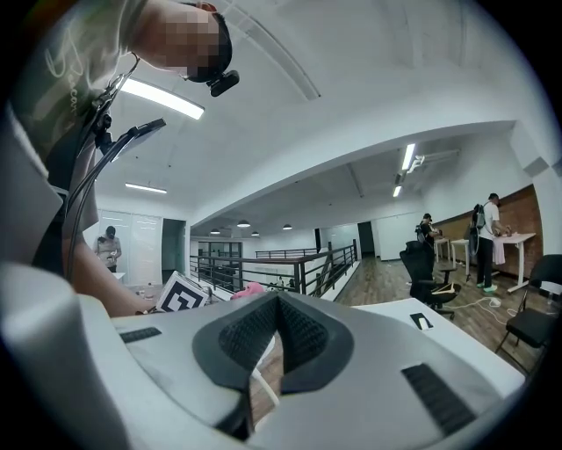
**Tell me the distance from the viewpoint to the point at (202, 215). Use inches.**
150.8 inches.

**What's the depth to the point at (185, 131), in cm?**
220.5 centimetres.

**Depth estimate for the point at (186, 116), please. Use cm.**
185.7 centimetres.

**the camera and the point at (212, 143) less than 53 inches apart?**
No.

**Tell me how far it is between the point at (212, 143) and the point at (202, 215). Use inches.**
85.8 inches.

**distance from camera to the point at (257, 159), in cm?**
232.6 centimetres.

